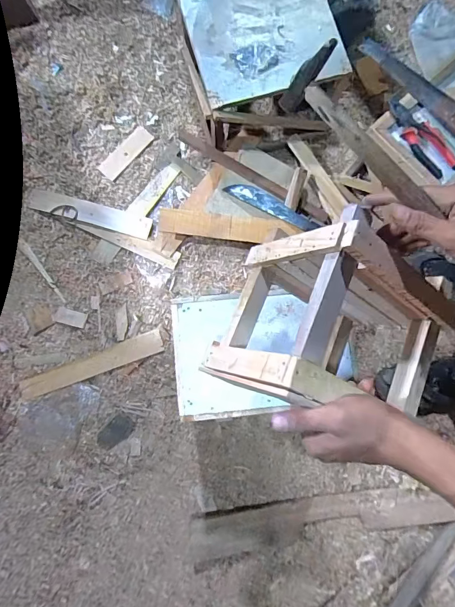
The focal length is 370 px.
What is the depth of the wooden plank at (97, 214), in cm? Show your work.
Opposite edges: (27, 197), (151, 229)
Real span: about 32.6 cm
Span in the image = sqrt((151 - 27)^2 + (229 - 197)^2) = 128 px
Distance = focal length * real span / span in the image = 370 * 32.6 / 128 = 94.2 cm
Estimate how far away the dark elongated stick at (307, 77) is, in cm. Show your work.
Opposite edges: (331, 39), (284, 113)
Real span: about 8.1 cm
Span in the image = sqrt((331 - 284)^2 + (113 - 39)^2) = 88 px
Distance = focal length * real span / span in the image = 370 * 8.1 / 88 = 34.1 cm
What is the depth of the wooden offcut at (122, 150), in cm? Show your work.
Opposite edges: (147, 130), (103, 176)
Real span: about 16.6 cm
Span in the image = sqrt((147 - 103)^2 + (176 - 130)^2) = 64 px
Distance = focal length * real span / span in the image = 370 * 16.6 / 64 = 96.0 cm
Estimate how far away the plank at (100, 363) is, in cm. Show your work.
Opposite edges: (21, 393), (164, 338)
Real span: about 35.8 cm
Span in the image = sqrt((164 - 21)^2 + (393 - 338)^2) = 153 px
Distance = focal length * real span / span in the image = 370 * 35.8 / 153 = 86.6 cm
